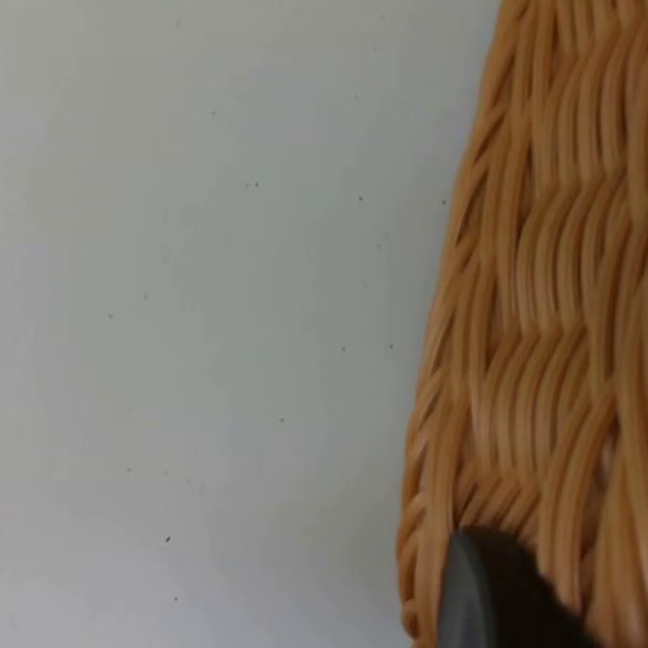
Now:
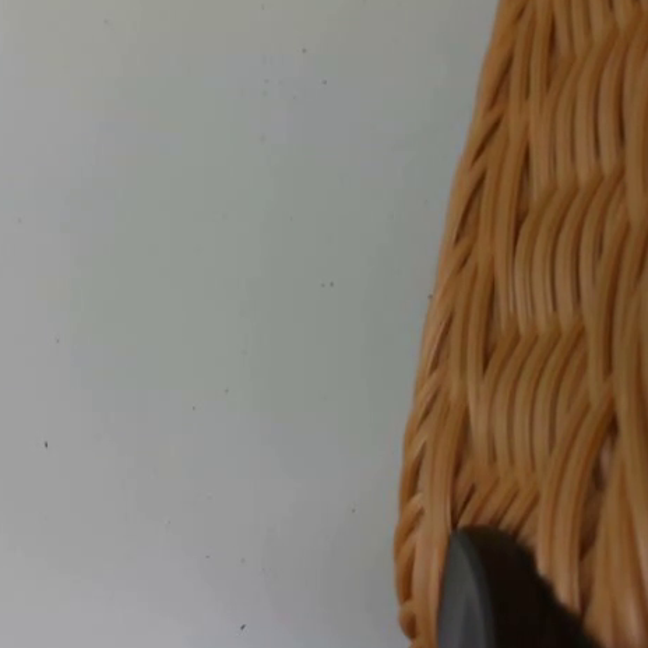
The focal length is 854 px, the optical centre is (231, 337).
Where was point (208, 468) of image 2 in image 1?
[125, 375]
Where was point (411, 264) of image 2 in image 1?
[338, 160]
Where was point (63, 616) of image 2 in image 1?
out of view
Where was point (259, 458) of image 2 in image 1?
[179, 365]
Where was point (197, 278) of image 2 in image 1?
[107, 173]
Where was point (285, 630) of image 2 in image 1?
[210, 538]
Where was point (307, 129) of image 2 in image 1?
[225, 10]
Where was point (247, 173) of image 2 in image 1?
[160, 58]
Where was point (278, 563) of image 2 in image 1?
[202, 471]
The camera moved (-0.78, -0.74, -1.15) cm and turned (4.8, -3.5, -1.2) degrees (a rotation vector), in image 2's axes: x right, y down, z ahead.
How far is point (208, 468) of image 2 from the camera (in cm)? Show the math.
Match in image 1: (125, 375)
Lens distortion: small
Without the rotation = (125, 375) rotated by (-4.8, 3.5, 1.2) degrees = (176, 445)
Disparity in x = 176 - 208 = -32 px
Pixels from centre = 176 - 231 = -55 px
Depth = (focal length × move right - pixels from centre × move ahead) / disparity = (854 × (-0.78) - (-55) × (-1.15)) / (-32) = (-666.12 - 63.25) / (-32) = -729.37 / (-32) = 22.8 cm
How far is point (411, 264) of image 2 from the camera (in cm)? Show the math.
Match in image 1: (338, 160)
Lens distortion: small
Without the rotation = (338, 160) rotated by (-4.8, 3.5, 1.2) degrees = (393, 235)
Disparity in y = 235 - 264 = -29 px
Pixels from centre = 235 - 337 = -102 px
Depth = (focal length × move down - pixels from centre × move ahead) / disparity = (854 × (-0.74) - (-102) × (-1.15)) / (-29) = (-631.96 - 117.3) / (-29) = -749.26 / (-29) = 25.8 cm
